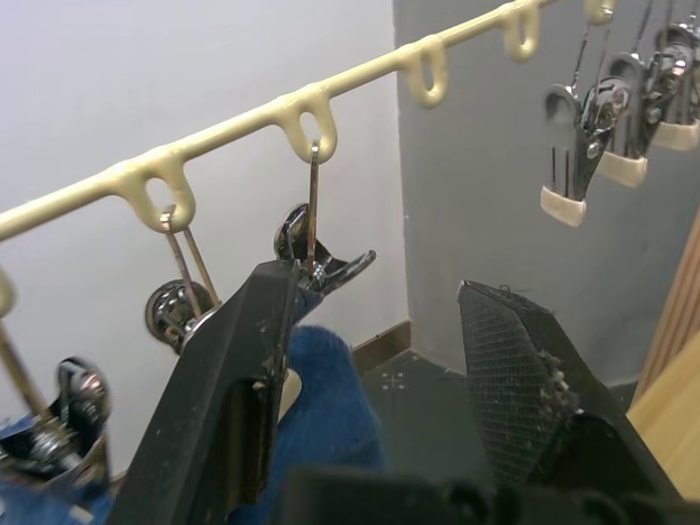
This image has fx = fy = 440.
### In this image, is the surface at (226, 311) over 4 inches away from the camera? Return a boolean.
false

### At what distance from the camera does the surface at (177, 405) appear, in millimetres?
About 60 millimetres from the camera.

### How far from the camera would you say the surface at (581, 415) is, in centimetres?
About 6 centimetres from the camera.

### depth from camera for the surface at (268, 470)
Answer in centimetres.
Close to 7 centimetres.

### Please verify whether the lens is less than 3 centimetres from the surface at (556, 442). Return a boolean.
false

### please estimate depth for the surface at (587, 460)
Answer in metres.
It's about 0.06 metres away.

